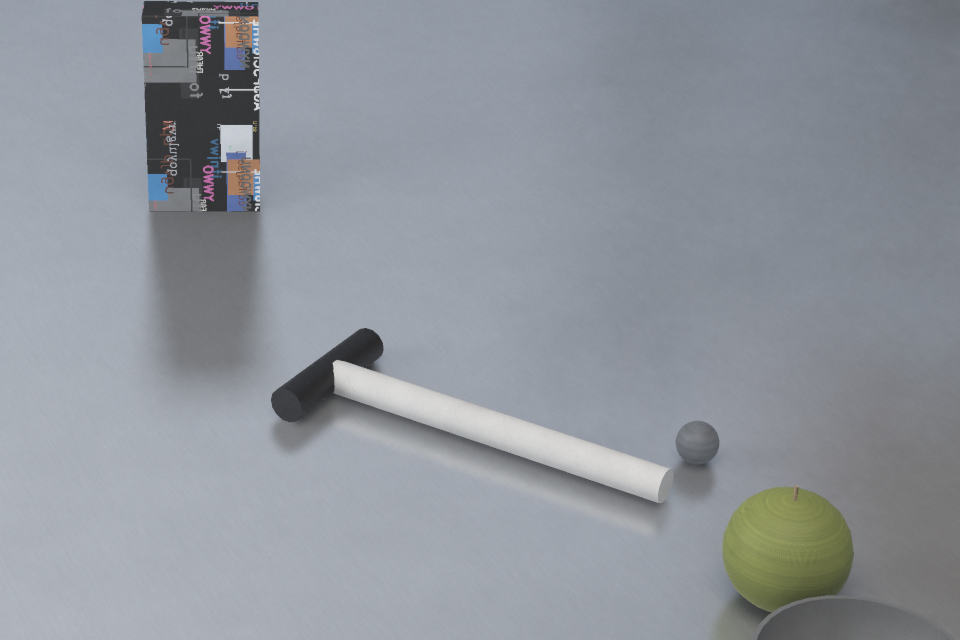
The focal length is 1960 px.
Q1. From the camera, how far is the ball seen at (697, 442)? Answer in a sentence.
A1. Its depth is about 4.5 feet.

Q2. Is the camera more than 6.8 feet away from the hammer seen at (461, 418)? Return a boolean.
A2. false

Q3. Depth check: which is nearer the camera, point (196, 158) or point (712, 437)? Answer in a sentence.
A3. Point (712, 437) is closer to the camera.

